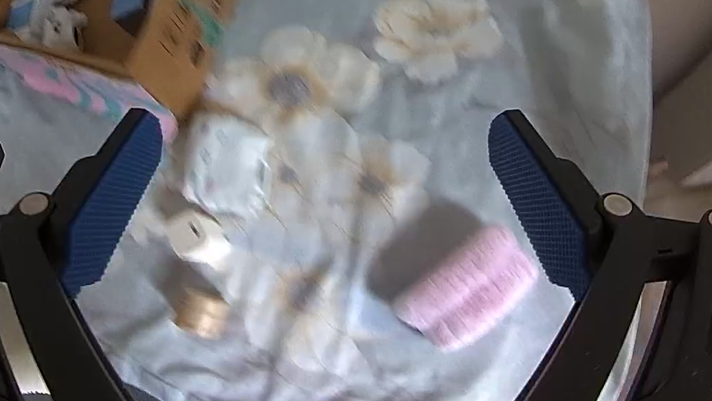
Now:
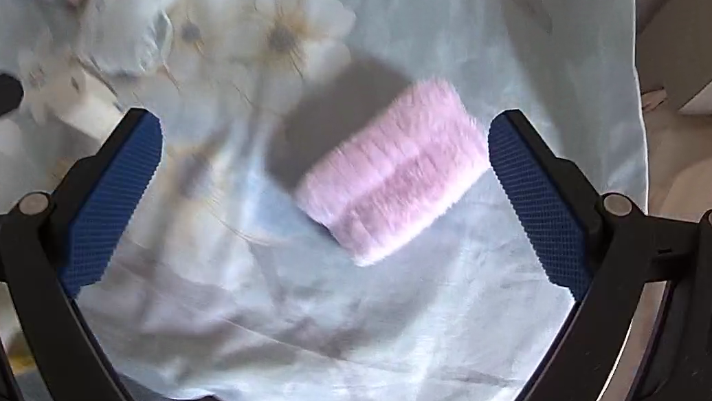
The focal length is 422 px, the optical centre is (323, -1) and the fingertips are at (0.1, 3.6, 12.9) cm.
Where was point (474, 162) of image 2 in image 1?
[524, 282]
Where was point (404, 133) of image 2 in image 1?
[478, 268]
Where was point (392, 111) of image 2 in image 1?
[469, 252]
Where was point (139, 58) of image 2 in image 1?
[250, 204]
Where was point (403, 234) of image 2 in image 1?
[475, 332]
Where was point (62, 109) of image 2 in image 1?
[181, 248]
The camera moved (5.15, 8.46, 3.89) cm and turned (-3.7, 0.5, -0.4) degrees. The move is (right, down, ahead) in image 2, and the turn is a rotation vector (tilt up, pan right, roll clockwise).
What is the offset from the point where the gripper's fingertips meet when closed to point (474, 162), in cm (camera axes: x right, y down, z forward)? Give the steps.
Match in image 1: (524, 282)
Lens distortion: too large to triangulate
Depth ~ 14.7 cm
Right of the camera ~ 5.9 cm
Down from the camera ~ 6.3 cm
Offset = (right, down, depth) - fingertips = (5.9, 6.3, 14.7) - (0.1, 3.6, 12.9) = (5.8, 2.7, 1.8) cm
Would closing now pinch that exact spot? no
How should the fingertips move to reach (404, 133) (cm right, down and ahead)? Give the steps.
Match in image 1: (478, 268)
Lens distortion: too large to triangulate
Depth ~ 15.8 cm
Right of the camera ~ 3.2 cm
Down from the camera ~ 5.3 cm
Offset = (right, down, depth) - fingertips = (3.2, 5.3, 15.8) - (0.1, 3.6, 12.9) = (3.1, 1.7, 2.9) cm
Would closing now pinch that exact spot? no
